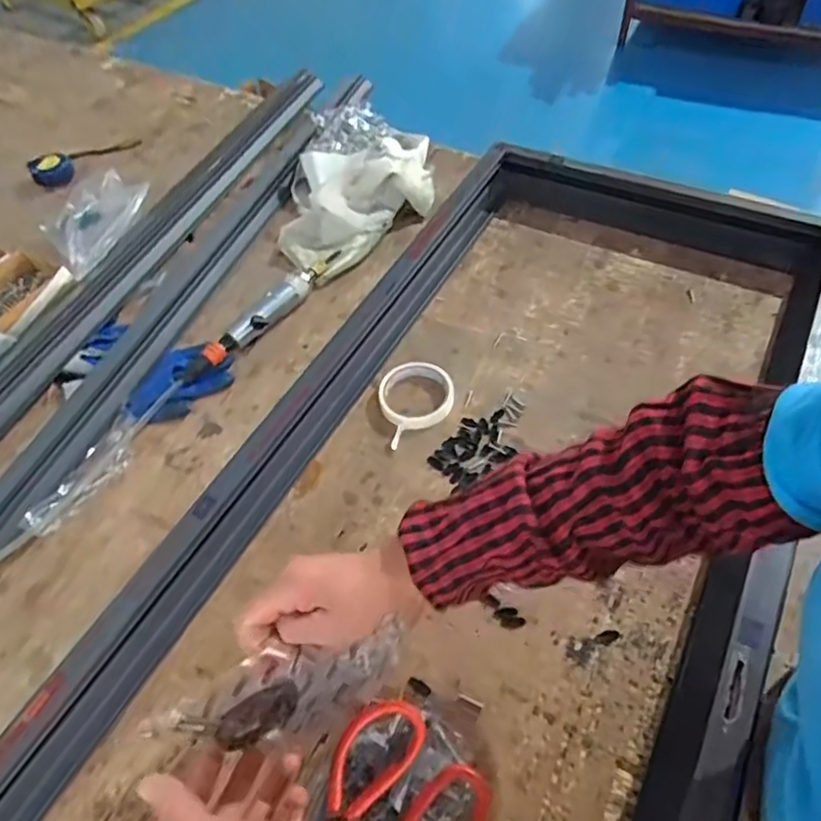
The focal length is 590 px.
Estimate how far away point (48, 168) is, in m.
1.054
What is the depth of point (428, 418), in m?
0.721
